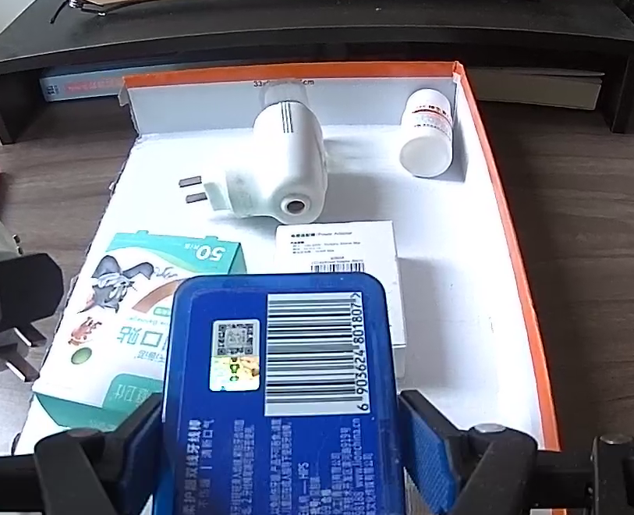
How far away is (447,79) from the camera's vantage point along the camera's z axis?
0.360m

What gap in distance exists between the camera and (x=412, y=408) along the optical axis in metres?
0.119

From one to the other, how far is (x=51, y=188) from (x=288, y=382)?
31.6cm

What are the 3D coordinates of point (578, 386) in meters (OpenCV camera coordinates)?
(0.122, 0.059, 0.248)

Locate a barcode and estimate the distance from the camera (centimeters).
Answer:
(285, 406), 12.1 centimeters

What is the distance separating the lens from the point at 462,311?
280 mm

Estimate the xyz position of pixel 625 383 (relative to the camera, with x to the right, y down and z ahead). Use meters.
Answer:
(0.148, 0.059, 0.246)

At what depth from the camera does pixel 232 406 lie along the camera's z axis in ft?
0.397

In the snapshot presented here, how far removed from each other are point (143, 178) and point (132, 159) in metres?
0.026

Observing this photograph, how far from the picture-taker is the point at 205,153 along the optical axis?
0.380 metres

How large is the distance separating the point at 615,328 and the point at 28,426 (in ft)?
0.966

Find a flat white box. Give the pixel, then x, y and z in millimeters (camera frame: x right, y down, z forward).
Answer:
(347,253), at (14, -2, 274)

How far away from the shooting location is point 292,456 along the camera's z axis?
11.4 centimetres

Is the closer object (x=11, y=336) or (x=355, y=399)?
(x=355, y=399)

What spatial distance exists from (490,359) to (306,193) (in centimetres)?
12.2

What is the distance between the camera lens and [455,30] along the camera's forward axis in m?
0.340

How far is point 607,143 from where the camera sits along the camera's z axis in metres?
0.373

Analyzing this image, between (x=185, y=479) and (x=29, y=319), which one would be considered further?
(x=29, y=319)

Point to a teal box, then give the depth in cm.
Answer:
[138, 310], 25.0 cm

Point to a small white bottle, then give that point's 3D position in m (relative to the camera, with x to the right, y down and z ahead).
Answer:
(425, 131), at (0.063, -0.073, 0.329)

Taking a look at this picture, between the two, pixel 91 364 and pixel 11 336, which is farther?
pixel 91 364
